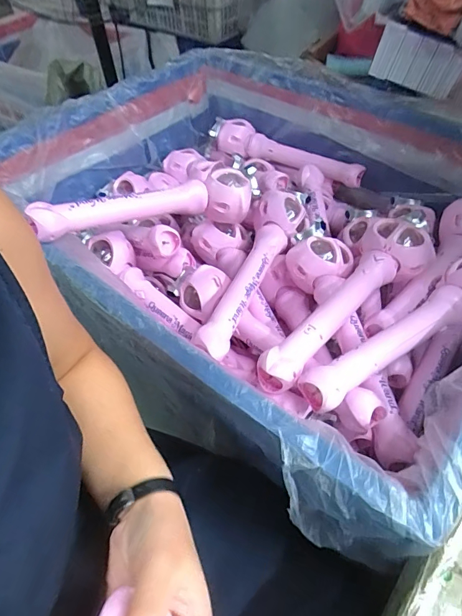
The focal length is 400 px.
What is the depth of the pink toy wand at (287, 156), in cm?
84.3
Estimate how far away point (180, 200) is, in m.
0.54
